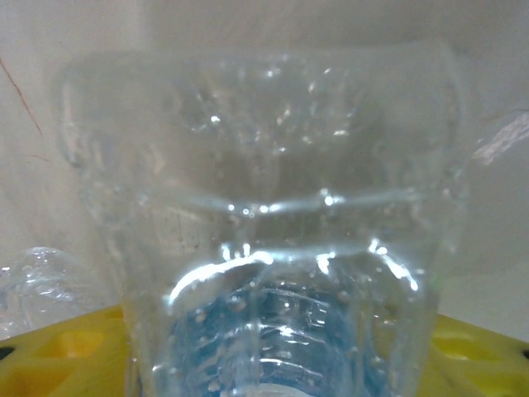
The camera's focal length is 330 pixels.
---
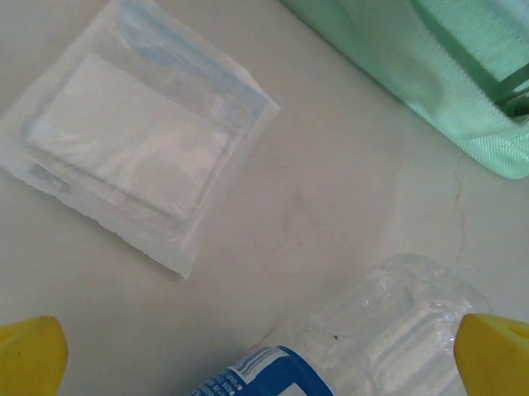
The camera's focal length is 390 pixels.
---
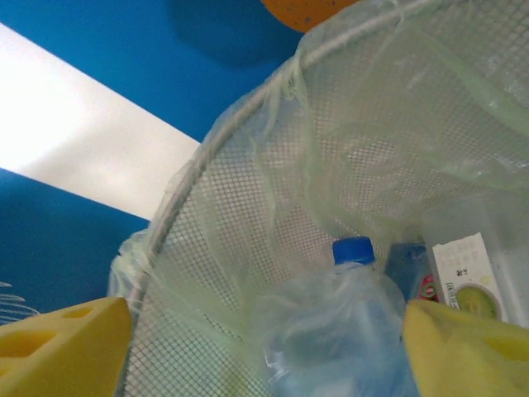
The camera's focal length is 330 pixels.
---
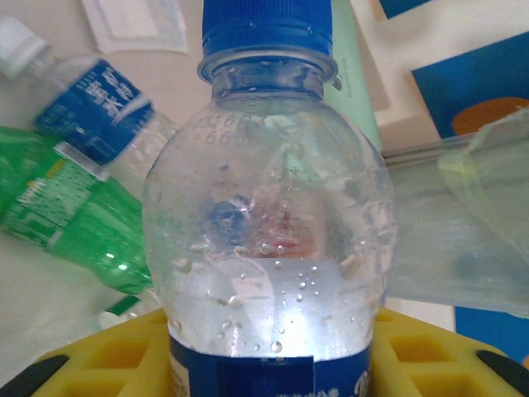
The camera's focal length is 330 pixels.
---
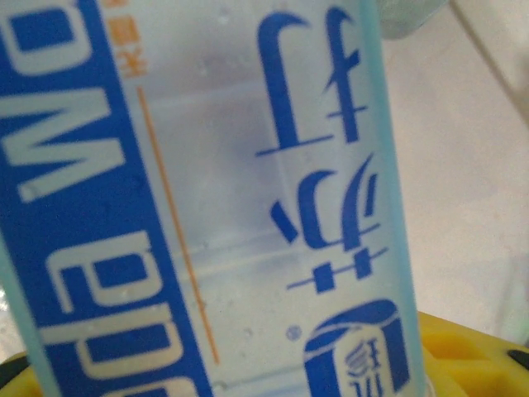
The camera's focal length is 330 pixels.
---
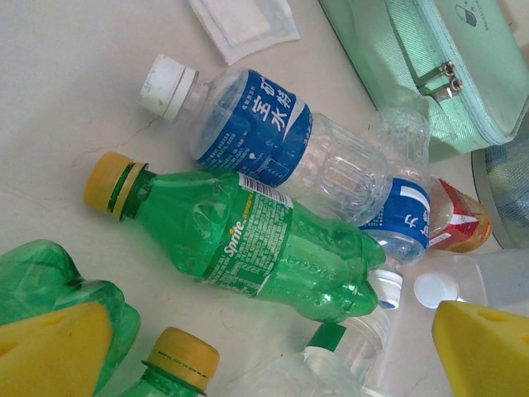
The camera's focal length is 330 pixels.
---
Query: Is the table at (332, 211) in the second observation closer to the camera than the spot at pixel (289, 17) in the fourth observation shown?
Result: no
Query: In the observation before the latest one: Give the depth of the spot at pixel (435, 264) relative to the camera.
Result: 30.6 centimeters
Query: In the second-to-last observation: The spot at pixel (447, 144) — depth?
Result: 37.3 centimeters
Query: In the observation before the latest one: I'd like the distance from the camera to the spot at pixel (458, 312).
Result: 29.9 centimeters
